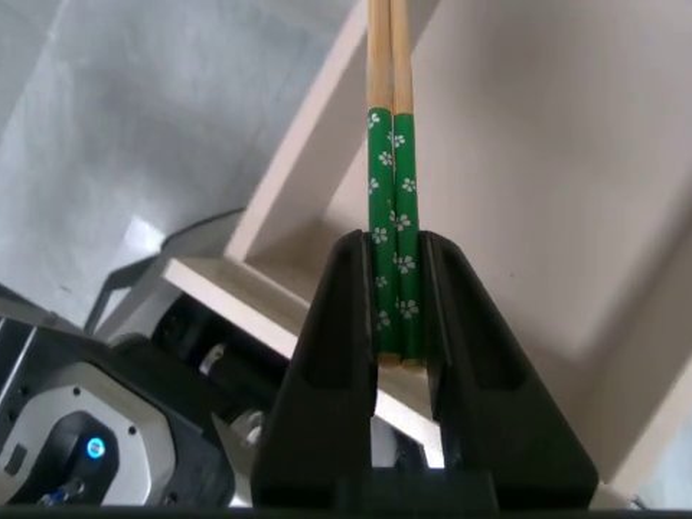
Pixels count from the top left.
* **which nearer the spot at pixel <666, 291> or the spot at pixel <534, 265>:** the spot at pixel <666, 291>
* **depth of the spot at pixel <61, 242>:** 42.2 inches
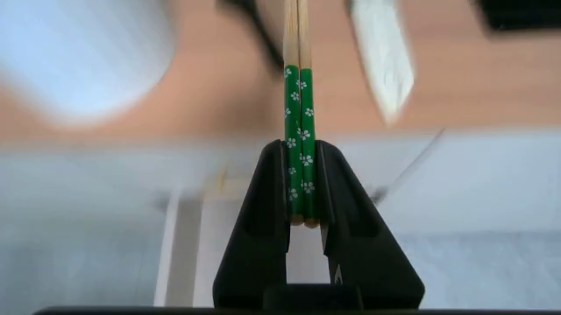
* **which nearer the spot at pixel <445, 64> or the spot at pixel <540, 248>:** the spot at pixel <445, 64>
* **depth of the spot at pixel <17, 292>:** 37.8 inches
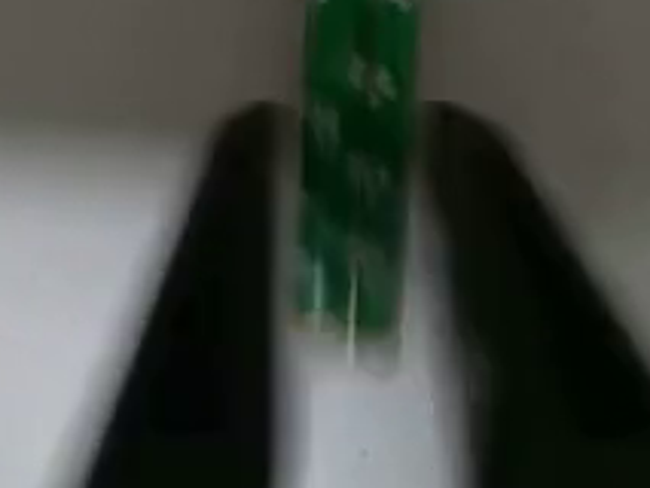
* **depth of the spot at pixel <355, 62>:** 5.1 inches
